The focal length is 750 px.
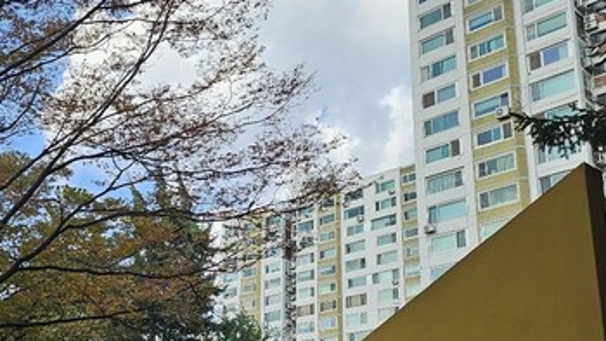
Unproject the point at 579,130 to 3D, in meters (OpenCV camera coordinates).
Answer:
(3.31, -0.46, 9.81)

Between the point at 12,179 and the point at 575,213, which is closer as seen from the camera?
the point at 575,213

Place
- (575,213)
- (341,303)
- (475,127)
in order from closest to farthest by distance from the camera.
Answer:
(575,213)
(475,127)
(341,303)

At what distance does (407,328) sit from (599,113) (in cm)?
587

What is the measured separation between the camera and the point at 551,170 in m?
33.3

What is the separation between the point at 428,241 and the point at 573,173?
1286 inches

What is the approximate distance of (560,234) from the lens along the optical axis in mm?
4325

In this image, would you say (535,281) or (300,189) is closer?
(535,281)

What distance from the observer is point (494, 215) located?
34450mm

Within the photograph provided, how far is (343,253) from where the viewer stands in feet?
193

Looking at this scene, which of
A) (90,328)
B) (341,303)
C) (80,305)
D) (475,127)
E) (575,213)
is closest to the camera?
(575,213)

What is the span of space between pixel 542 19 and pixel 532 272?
33254 millimetres

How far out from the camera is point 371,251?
186 feet

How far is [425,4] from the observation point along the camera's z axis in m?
40.2

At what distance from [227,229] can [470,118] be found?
2800 centimetres

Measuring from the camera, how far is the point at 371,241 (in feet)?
186

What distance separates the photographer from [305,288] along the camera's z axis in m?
65.1

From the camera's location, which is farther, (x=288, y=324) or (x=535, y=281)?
(x=288, y=324)

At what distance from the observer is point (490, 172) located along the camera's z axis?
35.3 metres

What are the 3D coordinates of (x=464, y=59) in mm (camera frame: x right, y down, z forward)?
(7483, -5162, 37610)

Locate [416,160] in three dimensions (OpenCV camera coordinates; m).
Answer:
(5.46, -0.45, 38.44)

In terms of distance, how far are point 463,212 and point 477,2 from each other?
33.2 feet

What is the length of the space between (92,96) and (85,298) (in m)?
3.37
